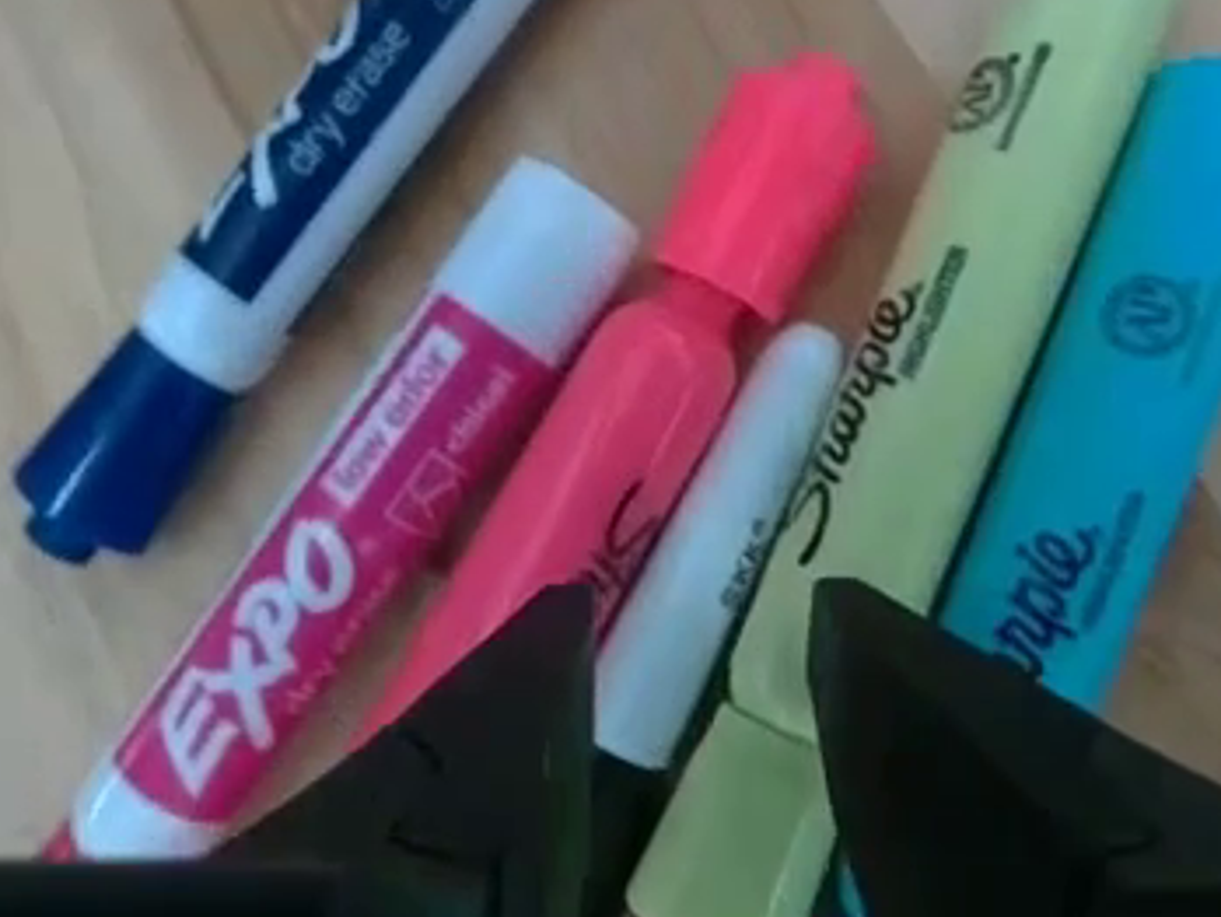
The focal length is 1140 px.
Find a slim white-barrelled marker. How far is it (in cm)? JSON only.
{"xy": [739, 516], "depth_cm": 12.1}
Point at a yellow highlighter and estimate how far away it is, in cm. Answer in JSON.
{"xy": [970, 295], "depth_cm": 11.3}
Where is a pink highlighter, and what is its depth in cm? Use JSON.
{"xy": [638, 397], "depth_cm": 12.1}
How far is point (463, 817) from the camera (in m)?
0.063
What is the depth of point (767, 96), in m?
0.121
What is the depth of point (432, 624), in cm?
12.3
